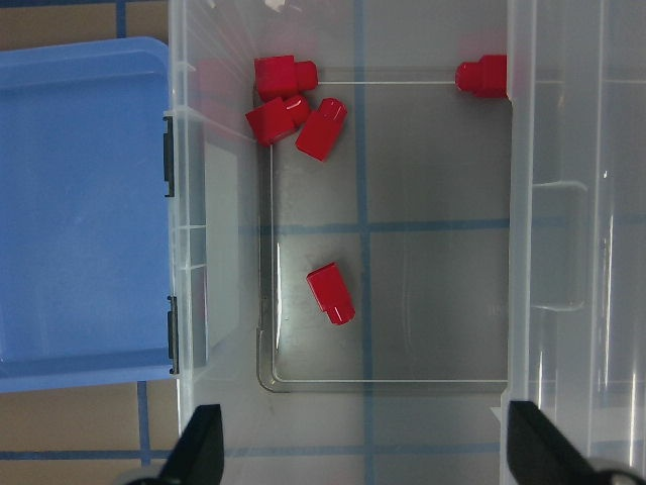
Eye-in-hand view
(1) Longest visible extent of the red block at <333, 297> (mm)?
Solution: 56 mm
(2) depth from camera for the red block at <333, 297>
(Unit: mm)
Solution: 442 mm
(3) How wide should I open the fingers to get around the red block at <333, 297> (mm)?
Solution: 30 mm
